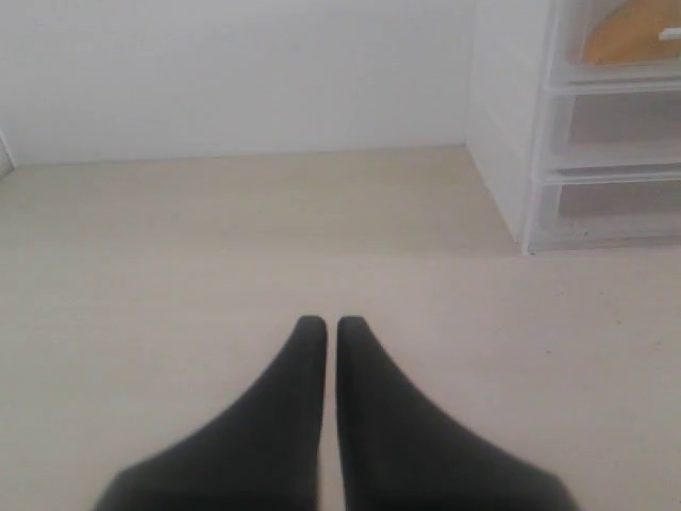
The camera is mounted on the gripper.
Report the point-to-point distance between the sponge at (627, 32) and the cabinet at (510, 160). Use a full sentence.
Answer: The 3D distance between the sponge at (627, 32) and the cabinet at (510, 160) comes to 0.142 m.
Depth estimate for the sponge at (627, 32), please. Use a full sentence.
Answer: From the lens, the sponge at (627, 32) is about 0.408 m away.
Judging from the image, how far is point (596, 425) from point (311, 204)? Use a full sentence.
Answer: distance from point (596, 425) to point (311, 204) is roughly 0.369 m
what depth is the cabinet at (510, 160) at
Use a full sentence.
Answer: The cabinet at (510, 160) lies at roughly 0.507 m from the camera.
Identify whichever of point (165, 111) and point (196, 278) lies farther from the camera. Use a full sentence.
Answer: Depth comparison of point (165, 111) and point (196, 278): the farther is point (165, 111).
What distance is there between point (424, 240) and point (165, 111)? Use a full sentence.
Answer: Point (165, 111) lies at a distance from point (424, 240) of about 0.394 m.
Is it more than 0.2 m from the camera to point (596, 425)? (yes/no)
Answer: yes
